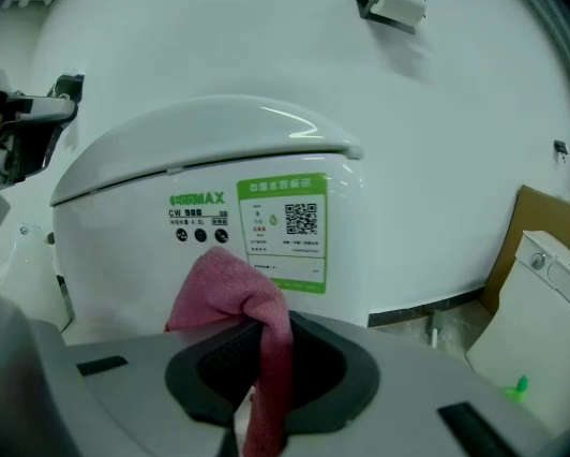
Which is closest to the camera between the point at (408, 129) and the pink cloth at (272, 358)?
pink cloth at (272, 358)
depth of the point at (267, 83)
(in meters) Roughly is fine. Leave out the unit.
0.29
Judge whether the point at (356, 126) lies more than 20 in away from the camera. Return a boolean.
false
